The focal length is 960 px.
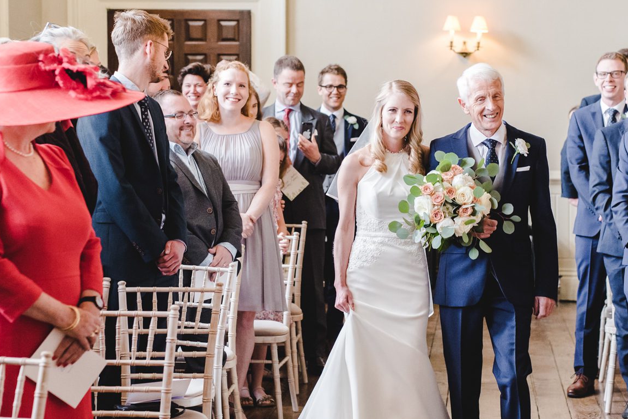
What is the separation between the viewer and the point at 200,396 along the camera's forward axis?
3486 mm

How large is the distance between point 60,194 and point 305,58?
5934mm

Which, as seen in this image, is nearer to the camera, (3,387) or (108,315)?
(3,387)

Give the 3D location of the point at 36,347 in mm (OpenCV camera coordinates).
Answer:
(-712, 354, 2513)

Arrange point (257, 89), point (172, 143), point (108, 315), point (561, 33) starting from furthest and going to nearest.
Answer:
point (561, 33), point (257, 89), point (172, 143), point (108, 315)

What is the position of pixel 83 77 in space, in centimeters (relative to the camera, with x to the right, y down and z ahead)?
(-63, -36, 265)

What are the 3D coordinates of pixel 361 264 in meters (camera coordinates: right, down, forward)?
(0.19, 0.22, 3.80)

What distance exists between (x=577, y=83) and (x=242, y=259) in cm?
426

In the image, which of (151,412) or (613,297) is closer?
(151,412)

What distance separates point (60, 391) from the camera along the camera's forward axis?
2.47m

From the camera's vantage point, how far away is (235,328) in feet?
14.4

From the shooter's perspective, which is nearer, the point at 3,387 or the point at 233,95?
the point at 3,387

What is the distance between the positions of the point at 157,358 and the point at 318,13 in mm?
5200

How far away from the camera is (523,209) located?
3.68m

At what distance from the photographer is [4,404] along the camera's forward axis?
2512 millimetres

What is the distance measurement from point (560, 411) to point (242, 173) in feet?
6.95

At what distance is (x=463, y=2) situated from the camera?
8120 millimetres

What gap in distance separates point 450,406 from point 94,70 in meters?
1.97

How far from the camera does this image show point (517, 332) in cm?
362

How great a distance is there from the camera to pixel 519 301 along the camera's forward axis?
3.61 m

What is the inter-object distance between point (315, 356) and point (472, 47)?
327 cm

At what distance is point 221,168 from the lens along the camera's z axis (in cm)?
504

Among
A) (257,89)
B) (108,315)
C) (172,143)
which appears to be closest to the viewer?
(108,315)
